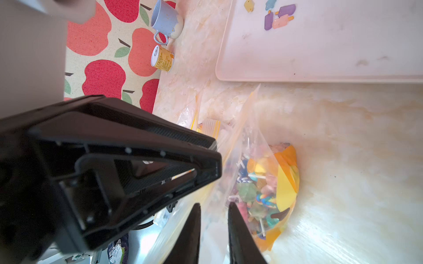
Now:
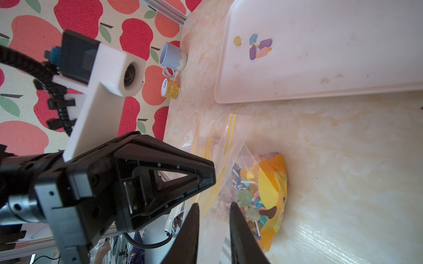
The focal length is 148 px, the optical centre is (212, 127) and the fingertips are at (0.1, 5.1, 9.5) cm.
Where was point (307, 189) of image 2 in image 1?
[320, 187]
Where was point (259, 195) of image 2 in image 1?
[273, 195]
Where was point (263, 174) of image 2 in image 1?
[281, 171]
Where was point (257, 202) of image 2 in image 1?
[266, 200]
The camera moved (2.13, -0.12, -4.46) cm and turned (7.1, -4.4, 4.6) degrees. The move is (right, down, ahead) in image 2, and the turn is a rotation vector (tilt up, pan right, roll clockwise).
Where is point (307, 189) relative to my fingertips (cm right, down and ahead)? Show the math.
Match in image 1: (320, 187)
Lens distortion: small
Corrected for the turn = (320, 187) rotated by (-7.1, 4.4, -4.6) degrees = (352, 204)
Parallax in x = 352 − 307 = 45 px
Pixels from centre = 352 − 212 = 140 px
Depth = (focal length × move right − pixels from centre × move ahead) ÷ parallax = (148 × 2.13 − 140 × (-4.46)) ÷ 45 = (315.24 − (-624.4)) ÷ 45 = 939.64 ÷ 45 = 20.9 cm
Right of the camera ≈ 13.3 cm
Down from the camera ≈ 8.2 cm
Offset = (right, down, depth) − fingertips = (13.3, 8.2, 20.9) − (0.1, 5.1, 9.5) = (13.2, 3.1, 11.4) cm
Between the fingers? no
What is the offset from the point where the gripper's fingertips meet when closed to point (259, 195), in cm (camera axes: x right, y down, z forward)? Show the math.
Match in image 1: (273, 195)
Lens distortion: small
Corrected for the turn = (273, 195) rotated by (-7.1, 4.4, -4.6) degrees = (298, 216)
Parallax in x = 298 − 259 = 39 px
Pixels from centre = 298 − 212 = 86 px
Depth = (focal length × move right − pixels from centre × move ahead) ÷ parallax = (148 × 2.13 − 86 × (-4.46)) ÷ 39 = (315.24 − (-383.56)) ÷ 39 = 698.8 ÷ 39 = 17.9 cm
Right of the camera ≈ 5.7 cm
Down from the camera ≈ 7.7 cm
Offset = (right, down, depth) − fingertips = (5.7, 7.7, 17.9) − (0.1, 5.1, 9.5) = (5.6, 2.6, 8.4) cm
Between the fingers? no
